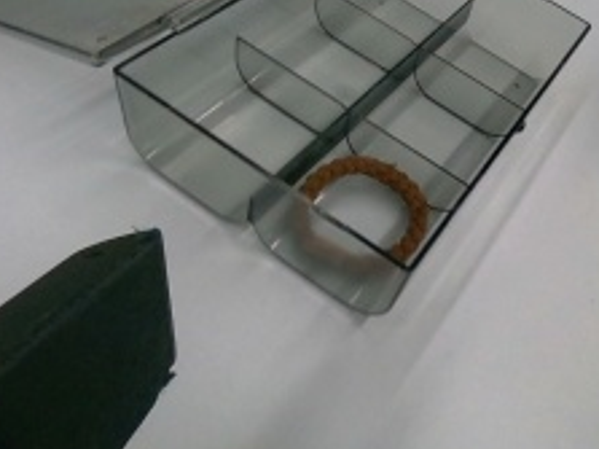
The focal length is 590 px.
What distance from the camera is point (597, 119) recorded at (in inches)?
11.66

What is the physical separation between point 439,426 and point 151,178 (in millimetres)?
144

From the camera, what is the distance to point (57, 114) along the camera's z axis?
0.254m

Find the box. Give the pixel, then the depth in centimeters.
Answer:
(183, 168), 22.6 centimeters

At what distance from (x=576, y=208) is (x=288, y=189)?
0.152 m

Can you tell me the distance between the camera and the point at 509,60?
0.309m

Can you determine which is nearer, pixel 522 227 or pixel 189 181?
pixel 189 181

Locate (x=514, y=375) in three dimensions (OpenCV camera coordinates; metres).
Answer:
(0.082, 0.058, 0.213)

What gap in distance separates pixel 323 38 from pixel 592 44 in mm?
170

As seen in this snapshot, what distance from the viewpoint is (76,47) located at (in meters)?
0.217

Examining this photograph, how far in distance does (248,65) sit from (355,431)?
0.159m

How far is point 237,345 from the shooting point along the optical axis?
0.688 feet

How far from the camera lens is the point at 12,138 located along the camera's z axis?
245 millimetres

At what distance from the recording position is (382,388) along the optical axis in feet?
0.677

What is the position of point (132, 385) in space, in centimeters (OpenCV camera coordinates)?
(-2.2, 2.2, 8.5)

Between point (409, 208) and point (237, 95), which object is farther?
point (237, 95)

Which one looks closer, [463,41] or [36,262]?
[36,262]

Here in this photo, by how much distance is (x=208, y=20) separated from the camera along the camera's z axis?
0.771 ft
